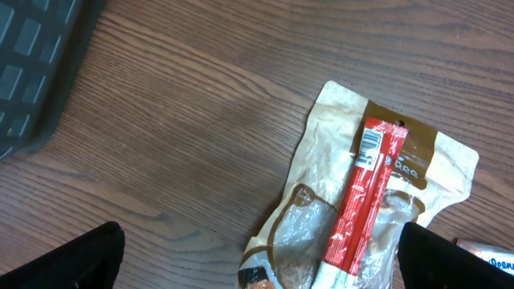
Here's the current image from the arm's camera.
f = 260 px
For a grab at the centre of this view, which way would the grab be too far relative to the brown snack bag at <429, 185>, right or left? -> Left.
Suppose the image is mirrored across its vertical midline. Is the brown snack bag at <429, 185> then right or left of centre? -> Left.
